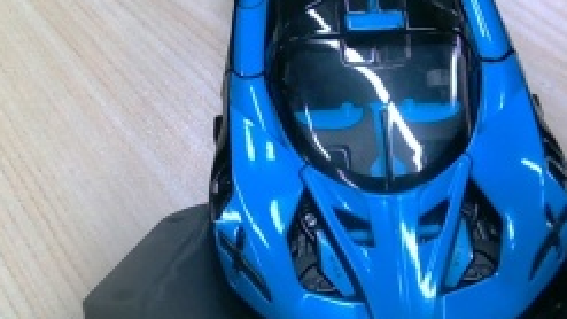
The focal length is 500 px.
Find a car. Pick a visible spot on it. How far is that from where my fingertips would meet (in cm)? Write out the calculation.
Where the fingertips would meet: pixel (387, 235), depth: about 11.2 cm
Car: pixel (393, 203), depth: about 9.2 cm
Forward = object depth - fingertip depth = 9.2 - 11.2 = -2.0 cm
Right of the fingertips: about 0.0 cm
Down from the fingertips: about -0.7 cm
Distance = sqrt(forward^2 + right^2 + down^2) = sqrt((-2.0)^2 + 0.0^2 + (-0.7)^2) = 2.1 cm
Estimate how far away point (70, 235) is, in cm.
11.3
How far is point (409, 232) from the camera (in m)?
0.09
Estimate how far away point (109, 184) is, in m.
0.12
